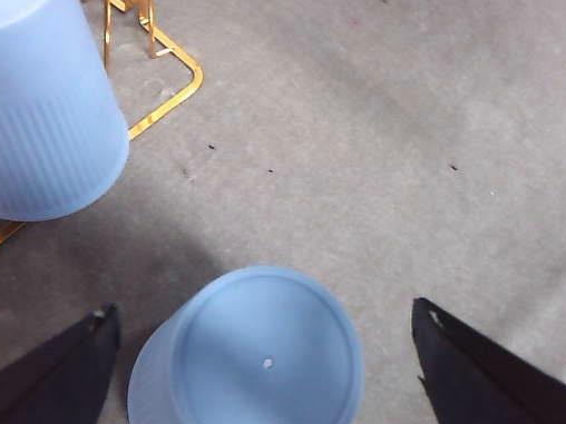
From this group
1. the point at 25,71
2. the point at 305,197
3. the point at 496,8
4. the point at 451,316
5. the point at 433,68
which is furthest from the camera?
the point at 496,8

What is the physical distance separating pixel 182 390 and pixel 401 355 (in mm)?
181

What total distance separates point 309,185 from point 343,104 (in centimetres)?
7.0

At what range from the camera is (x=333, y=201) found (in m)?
0.315

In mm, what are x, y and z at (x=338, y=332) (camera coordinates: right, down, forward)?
(16, 36, 152)

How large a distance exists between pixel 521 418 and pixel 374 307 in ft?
0.709

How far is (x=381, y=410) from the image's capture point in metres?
0.273

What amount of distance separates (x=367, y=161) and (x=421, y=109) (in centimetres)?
6.4

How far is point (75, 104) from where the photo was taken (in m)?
0.187

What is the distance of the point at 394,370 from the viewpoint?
0.927 ft

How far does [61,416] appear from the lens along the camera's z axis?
9.5 centimetres

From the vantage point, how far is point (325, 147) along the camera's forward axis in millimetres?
329

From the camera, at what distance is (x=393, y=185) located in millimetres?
330

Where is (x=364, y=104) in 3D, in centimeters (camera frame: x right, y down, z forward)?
(5.7, -7.5, 35.0)

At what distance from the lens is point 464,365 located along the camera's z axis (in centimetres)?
9.6

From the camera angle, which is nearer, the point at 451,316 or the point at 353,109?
the point at 451,316

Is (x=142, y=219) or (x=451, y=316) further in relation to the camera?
(x=142, y=219)

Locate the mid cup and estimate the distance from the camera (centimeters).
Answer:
(9, 72), 15.7 centimeters
